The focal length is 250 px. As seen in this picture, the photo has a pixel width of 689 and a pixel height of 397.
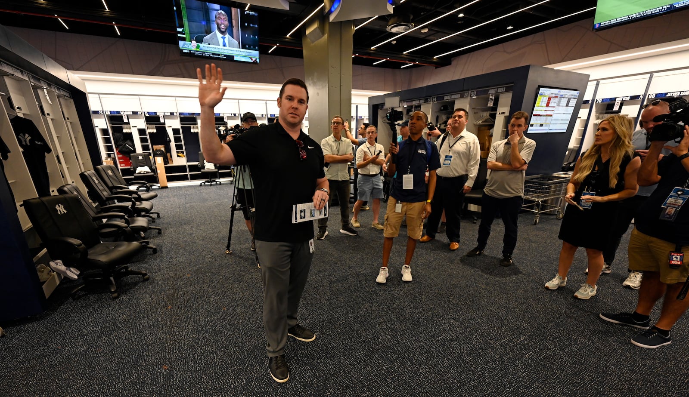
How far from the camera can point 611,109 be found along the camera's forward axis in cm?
673

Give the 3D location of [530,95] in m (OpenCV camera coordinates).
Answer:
(3.27, -1.82, 4.45)

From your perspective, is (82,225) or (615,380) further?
(82,225)

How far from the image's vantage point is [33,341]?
195 cm

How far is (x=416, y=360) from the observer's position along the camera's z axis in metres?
1.78

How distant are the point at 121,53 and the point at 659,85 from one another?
13.7 m

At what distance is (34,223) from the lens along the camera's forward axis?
7.43ft

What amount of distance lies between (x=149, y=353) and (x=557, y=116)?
685cm

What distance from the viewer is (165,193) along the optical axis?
7379mm

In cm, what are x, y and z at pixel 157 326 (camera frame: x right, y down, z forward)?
(-156, 107, 211)

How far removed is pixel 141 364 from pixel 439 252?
3250mm

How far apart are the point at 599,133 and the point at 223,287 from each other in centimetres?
378

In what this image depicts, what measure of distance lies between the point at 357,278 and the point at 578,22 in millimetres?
9405

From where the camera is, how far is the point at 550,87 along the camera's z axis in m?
4.62

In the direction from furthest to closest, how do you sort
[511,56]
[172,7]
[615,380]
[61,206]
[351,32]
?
[511,56], [172,7], [351,32], [61,206], [615,380]

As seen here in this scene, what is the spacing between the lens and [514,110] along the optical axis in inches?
179

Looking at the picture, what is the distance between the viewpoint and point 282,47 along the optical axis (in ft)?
27.0

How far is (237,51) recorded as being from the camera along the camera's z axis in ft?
17.1

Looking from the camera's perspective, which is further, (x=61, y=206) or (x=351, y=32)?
(x=351, y=32)

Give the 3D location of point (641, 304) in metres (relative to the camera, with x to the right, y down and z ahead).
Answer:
(2.38, 0.85, 2.03)

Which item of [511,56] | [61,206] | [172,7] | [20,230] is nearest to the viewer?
[20,230]

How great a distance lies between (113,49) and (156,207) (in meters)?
5.06
